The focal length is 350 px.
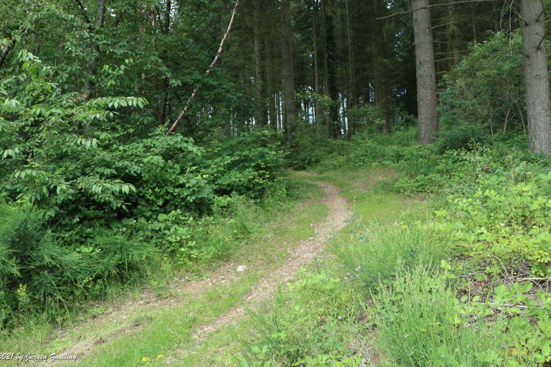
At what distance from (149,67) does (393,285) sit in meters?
8.74

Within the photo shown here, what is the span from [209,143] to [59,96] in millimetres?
5165

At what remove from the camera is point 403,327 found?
2.49m

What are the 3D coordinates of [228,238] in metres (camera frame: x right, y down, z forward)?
(-0.98, 1.14, 7.17)

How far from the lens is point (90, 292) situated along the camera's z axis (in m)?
5.83

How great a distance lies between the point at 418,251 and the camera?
362cm

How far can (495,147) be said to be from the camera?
987 cm

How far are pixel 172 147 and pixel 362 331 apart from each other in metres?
6.50

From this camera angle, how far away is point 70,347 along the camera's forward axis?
15.3ft

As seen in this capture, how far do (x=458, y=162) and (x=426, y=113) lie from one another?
3.40 metres

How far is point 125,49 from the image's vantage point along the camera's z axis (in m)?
8.52

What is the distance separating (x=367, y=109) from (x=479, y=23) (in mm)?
10129

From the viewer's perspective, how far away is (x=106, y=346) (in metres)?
4.49

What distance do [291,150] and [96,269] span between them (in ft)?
41.3

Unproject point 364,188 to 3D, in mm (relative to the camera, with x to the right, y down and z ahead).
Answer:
(2726, 157, 10792)

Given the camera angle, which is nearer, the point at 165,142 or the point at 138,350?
the point at 138,350

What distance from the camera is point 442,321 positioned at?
2.54 metres

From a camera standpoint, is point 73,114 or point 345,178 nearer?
point 73,114

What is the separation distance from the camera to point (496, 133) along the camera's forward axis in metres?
12.4

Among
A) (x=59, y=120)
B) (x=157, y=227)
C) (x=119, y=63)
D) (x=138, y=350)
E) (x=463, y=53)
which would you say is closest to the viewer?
(x=138, y=350)

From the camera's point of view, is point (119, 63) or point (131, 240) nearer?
point (131, 240)

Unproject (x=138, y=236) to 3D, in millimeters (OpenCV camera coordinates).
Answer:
(-2670, 1024, 6768)

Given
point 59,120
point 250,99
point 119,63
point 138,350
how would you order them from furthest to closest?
point 250,99
point 119,63
point 59,120
point 138,350
